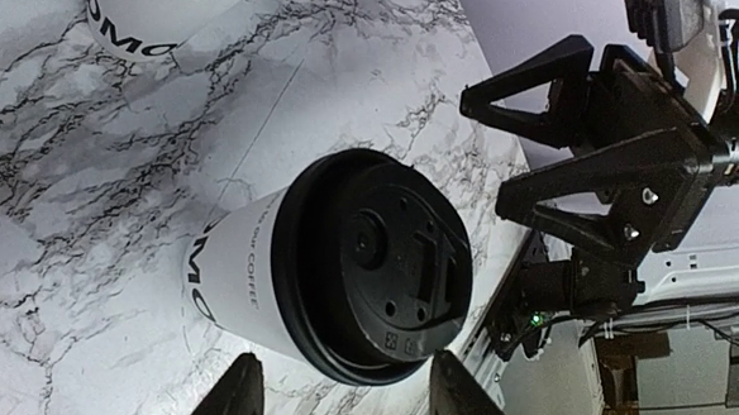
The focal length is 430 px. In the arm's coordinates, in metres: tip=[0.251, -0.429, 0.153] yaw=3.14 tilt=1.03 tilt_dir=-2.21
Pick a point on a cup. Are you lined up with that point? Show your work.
Cup: at (341, 272)
Spot straight below the gripper: (148, 322)
Error right in the picture ≈ 0.014 m
Error up in the picture ≈ 0.025 m
Picture right, in the arm's axes = (cos(yaw), sin(yaw)) = (cos(3.14), sin(3.14)) = (-1.000, 0.002)
Picture up, in the arm's axes = (-sin(yaw), cos(yaw)) = (-0.002, -1.000)
Move = error right × picture right + error up × picture up = 0.014 × (-1.000, 0.002) + 0.025 × (-0.002, -1.000) = (-0.014, -0.025) m
Goal = tip + move = (0.251, -0.429) + (-0.014, -0.025) = (0.237, -0.454) m
Distance to move = √((-0.014)² + (-0.025)²) = 0.029 m
Lined up (within 0.02 m)? 0.029 ≥ 0.02, so no
